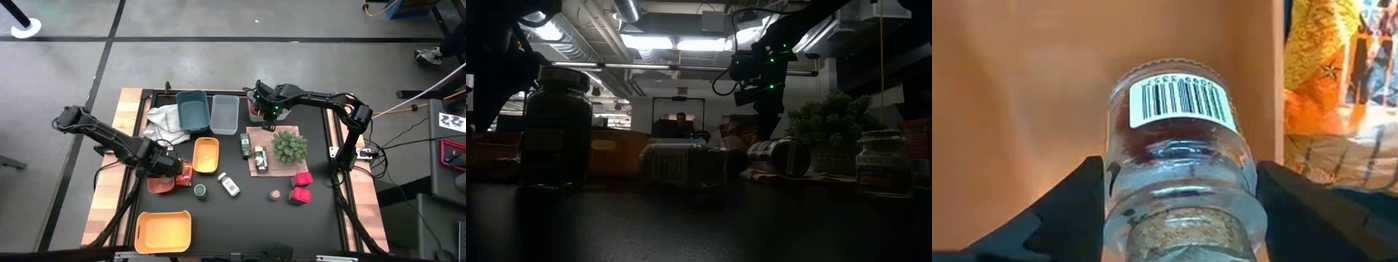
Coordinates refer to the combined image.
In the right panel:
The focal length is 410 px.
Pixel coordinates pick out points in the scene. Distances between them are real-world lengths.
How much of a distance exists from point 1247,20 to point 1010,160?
10.6 centimetres

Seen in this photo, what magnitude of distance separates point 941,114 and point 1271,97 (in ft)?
0.348

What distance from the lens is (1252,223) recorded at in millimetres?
90

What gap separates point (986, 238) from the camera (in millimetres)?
64

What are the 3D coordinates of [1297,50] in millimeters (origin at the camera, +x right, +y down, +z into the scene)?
(46, -28, 145)

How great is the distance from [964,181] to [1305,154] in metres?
0.124

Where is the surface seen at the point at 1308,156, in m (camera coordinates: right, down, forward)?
(0.052, 0.009, 0.154)

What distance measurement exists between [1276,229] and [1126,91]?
0.168 ft

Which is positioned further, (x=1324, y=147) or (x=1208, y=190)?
(x=1324, y=147)

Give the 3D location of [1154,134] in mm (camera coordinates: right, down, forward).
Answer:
(-3, 1, 95)

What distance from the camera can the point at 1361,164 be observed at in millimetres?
152

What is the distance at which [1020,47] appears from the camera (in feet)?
0.466

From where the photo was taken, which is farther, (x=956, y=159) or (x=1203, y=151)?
(x=956, y=159)

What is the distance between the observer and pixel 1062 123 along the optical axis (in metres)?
0.159

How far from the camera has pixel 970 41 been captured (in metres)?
0.137

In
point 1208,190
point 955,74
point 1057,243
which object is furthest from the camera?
point 955,74

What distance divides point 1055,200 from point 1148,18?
0.083m

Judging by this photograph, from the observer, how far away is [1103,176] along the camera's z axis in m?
0.094

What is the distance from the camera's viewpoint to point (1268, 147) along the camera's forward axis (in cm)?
13.5

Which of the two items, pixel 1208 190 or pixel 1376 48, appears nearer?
pixel 1208 190

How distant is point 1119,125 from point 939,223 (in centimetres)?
7.5

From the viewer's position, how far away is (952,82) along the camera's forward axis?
0.134 m

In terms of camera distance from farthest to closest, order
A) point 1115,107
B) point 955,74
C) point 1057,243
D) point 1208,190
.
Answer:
point 955,74 > point 1115,107 > point 1208,190 > point 1057,243
